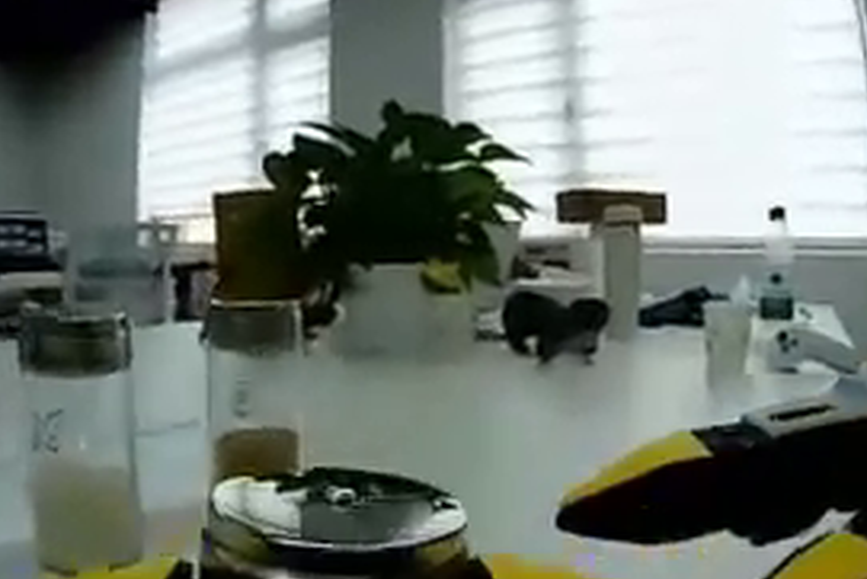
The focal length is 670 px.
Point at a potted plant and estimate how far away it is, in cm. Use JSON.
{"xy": [401, 206], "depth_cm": 93.3}
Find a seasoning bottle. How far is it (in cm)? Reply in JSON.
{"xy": [75, 350], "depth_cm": 27.3}
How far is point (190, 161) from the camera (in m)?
3.927
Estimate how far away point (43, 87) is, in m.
5.143
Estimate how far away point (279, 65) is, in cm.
343.1
